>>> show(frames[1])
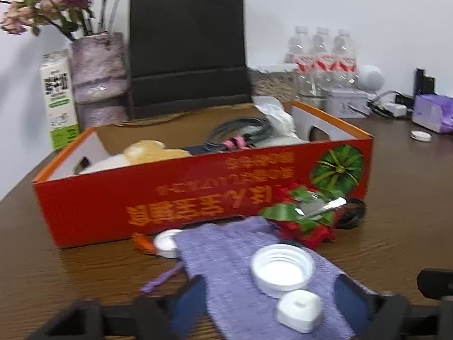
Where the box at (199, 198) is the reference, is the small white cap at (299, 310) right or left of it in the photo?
Right
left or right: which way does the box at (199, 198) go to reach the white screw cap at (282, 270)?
Right
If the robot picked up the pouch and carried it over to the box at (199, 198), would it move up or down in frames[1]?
Up
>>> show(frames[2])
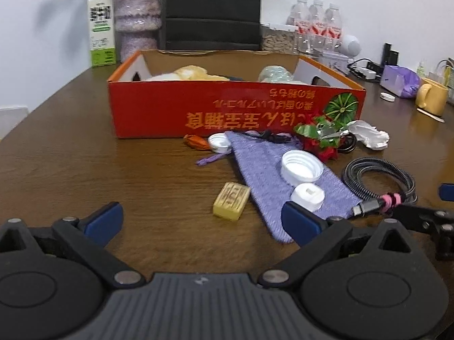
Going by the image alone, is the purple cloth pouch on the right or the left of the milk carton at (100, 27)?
Right
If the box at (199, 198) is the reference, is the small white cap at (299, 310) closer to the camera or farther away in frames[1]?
Closer
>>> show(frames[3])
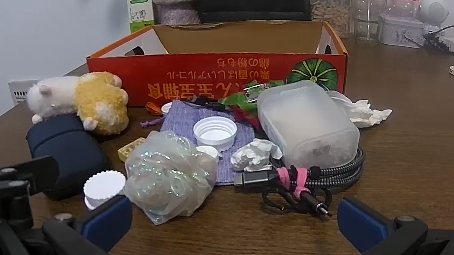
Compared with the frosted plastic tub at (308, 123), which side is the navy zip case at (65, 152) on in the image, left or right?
Left
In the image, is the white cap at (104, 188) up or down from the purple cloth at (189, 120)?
Down
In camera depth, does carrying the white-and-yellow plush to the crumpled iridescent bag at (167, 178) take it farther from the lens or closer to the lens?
Closer
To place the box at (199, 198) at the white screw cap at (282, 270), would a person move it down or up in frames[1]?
Down
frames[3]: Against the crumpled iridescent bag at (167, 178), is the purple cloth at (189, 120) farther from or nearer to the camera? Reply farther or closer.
Farther
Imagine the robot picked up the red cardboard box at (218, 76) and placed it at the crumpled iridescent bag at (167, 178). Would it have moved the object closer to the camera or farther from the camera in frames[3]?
Closer
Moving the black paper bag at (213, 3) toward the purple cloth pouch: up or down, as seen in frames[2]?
Down
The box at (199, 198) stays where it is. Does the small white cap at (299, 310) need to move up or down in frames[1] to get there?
Up
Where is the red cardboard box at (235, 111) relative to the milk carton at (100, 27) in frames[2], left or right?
Right
